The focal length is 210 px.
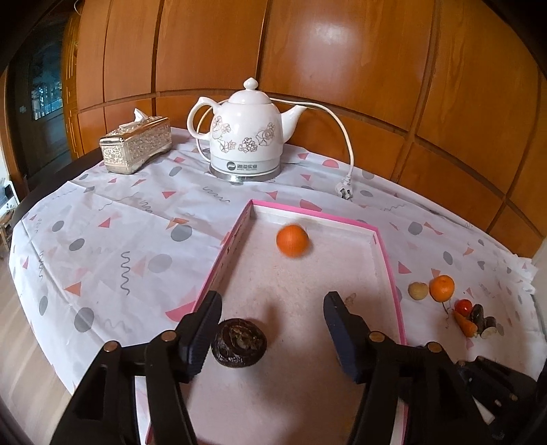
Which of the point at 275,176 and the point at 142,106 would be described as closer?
the point at 275,176

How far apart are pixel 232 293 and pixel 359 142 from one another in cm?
43.1

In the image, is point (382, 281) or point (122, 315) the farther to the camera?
point (382, 281)

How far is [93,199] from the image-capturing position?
0.991 ft

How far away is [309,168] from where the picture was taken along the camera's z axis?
1.502 feet

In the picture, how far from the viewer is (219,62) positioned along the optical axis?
38.9 centimetres

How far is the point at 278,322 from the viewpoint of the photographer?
7.27 inches

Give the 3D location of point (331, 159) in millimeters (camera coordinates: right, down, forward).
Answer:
(135, -178, 437)

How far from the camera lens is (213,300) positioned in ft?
0.346

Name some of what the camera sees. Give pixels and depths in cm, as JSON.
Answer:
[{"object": "white tablecloth", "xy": [113, 240], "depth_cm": 23.7}]

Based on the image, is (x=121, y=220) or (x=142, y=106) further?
(x=142, y=106)

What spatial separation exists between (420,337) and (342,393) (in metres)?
0.123

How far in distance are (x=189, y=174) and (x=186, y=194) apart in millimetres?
76

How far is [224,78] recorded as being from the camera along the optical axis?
419 millimetres

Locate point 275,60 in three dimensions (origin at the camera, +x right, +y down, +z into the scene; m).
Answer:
(0.009, -0.416, 0.359)

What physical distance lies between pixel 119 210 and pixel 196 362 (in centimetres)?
32.5

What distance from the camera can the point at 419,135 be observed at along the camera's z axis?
0.353 m

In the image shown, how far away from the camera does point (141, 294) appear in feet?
0.611
